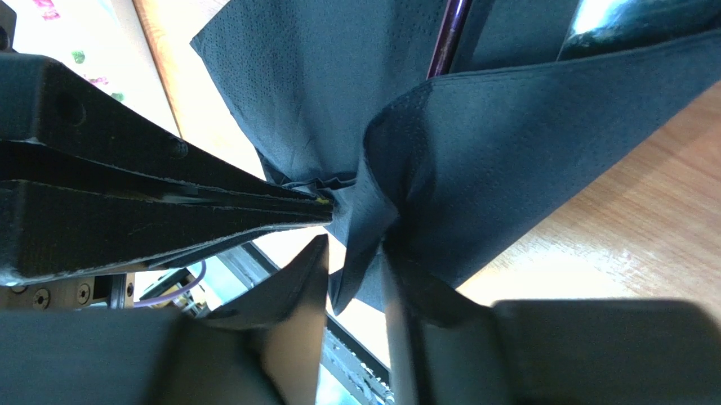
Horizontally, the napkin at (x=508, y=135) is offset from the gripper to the right.
